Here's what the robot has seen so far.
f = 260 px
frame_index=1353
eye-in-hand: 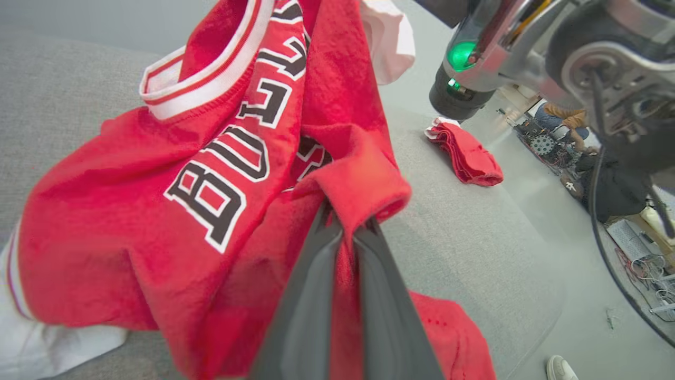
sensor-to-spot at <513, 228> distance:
45 cm
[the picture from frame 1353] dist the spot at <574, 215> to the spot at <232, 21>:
221 cm
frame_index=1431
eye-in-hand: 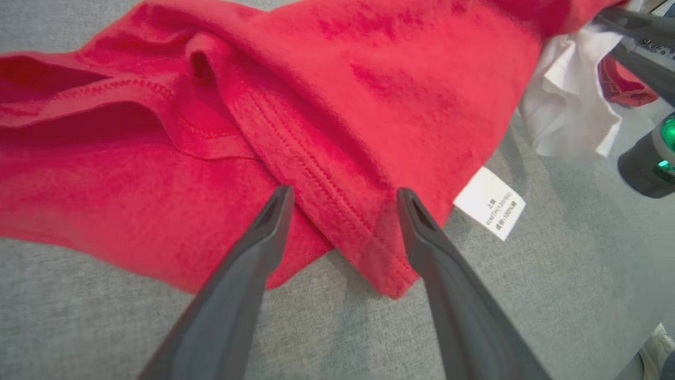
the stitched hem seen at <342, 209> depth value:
11 cm
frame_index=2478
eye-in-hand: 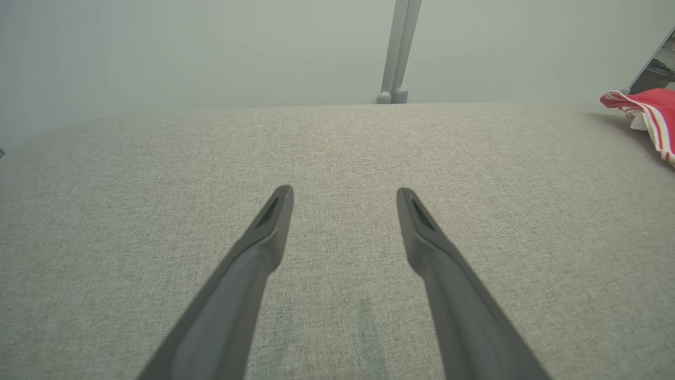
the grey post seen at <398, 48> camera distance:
60 cm
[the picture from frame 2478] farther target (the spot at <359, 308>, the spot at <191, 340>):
The spot at <359, 308>
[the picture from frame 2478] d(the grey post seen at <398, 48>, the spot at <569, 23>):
48 cm
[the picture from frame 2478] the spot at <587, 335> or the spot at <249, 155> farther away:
The spot at <249, 155>
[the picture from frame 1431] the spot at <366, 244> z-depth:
11 cm
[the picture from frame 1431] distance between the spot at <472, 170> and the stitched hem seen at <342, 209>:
7 cm
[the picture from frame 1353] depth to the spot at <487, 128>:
211 cm
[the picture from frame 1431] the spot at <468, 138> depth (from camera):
13 cm
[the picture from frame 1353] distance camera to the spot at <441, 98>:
20 cm
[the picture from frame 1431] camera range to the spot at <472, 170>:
13 cm
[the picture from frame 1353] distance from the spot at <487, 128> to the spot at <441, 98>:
226 cm
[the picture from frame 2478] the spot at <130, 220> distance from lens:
19 cm
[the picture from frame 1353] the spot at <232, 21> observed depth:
17 cm
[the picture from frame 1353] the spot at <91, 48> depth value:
26 cm
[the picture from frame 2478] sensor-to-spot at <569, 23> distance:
64 cm
